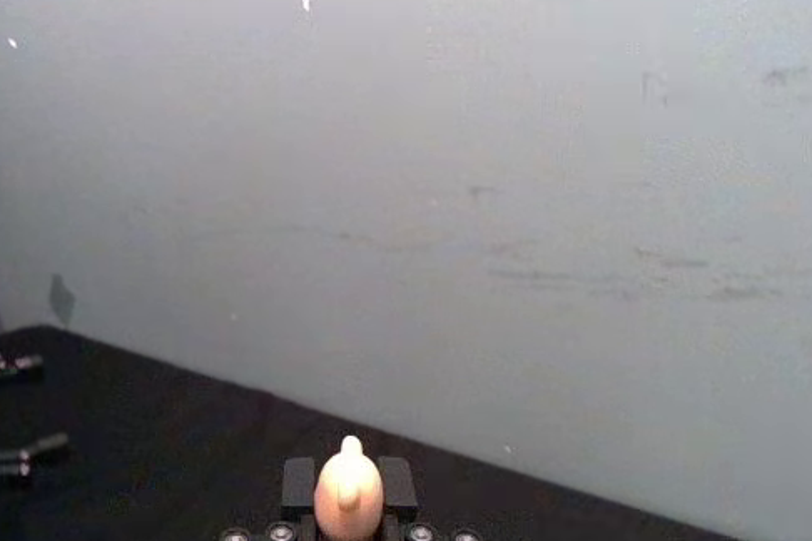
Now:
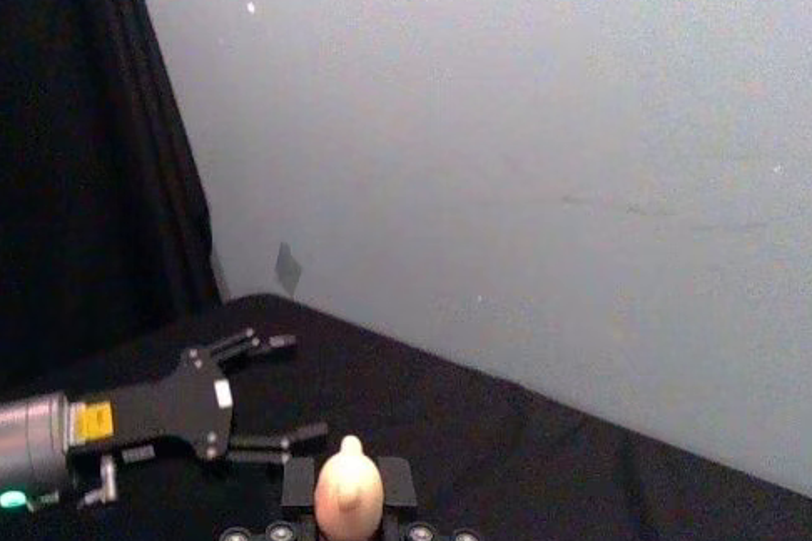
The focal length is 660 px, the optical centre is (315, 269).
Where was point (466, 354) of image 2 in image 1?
[226, 370]
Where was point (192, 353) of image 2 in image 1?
out of view
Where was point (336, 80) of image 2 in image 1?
[97, 117]
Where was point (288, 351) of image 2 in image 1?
[36, 371]
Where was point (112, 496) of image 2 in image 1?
out of view
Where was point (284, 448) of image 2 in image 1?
[25, 460]
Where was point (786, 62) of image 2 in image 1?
[430, 120]
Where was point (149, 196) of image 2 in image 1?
out of view
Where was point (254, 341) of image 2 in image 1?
[1, 364]
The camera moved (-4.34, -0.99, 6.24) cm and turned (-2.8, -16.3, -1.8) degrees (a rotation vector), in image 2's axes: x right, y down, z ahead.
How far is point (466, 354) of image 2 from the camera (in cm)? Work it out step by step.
Match in image 1: (226, 370)
Lens distortion: small
Without the rotation = (226, 370) rotated by (2.8, 16.3, 1.8) degrees = (412, 337)
Shift in x = 412 - 466 = -54 px
Pixels from centre = 412 - 315 = 97 px
Depth = (focal length * move right - pixels from centre * move ahead) / shift = (660 * (-4.34) - 97 * 6.24) / (-54) = (-2864.4 - 605.28) / (-54) = -3469.68 / (-54) = 64.3 cm
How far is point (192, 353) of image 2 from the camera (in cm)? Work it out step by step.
Match in image 1: out of view, so can't triangulate
Estimated depth ~ 42.7 cm
